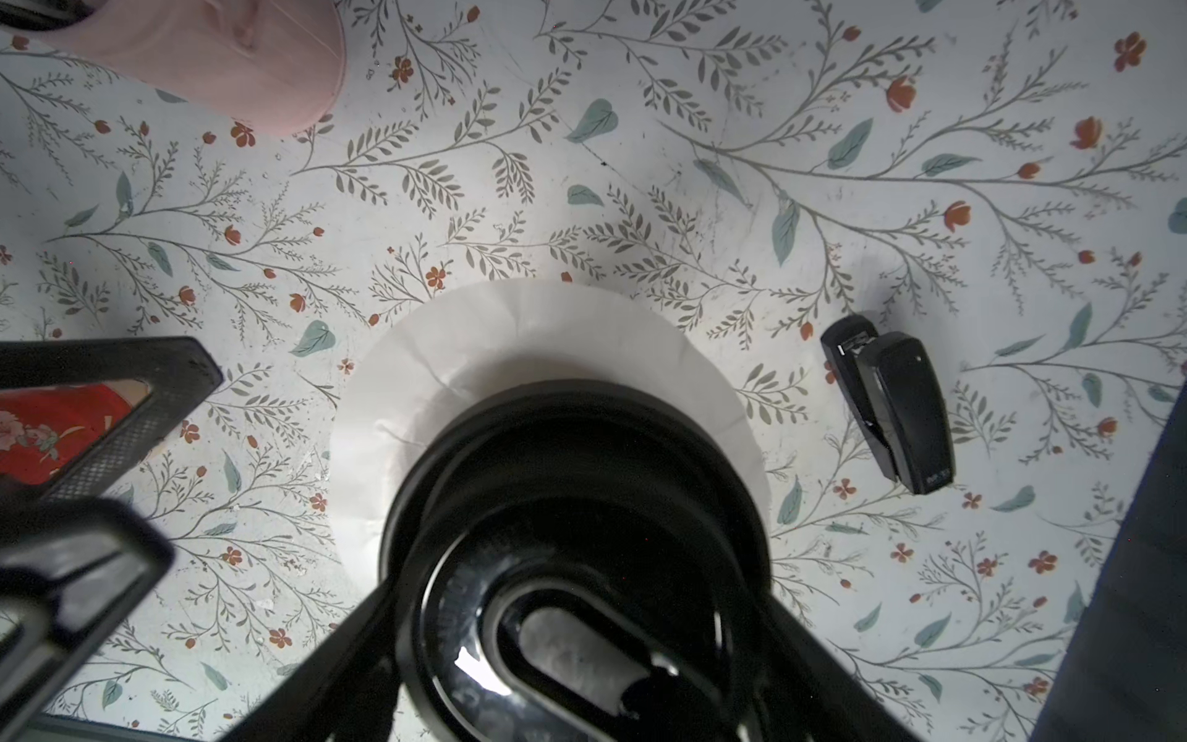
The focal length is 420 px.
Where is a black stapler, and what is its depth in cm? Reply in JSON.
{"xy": [884, 372], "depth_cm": 22.3}
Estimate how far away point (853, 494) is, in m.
0.288
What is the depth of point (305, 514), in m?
0.312
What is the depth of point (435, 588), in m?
0.080
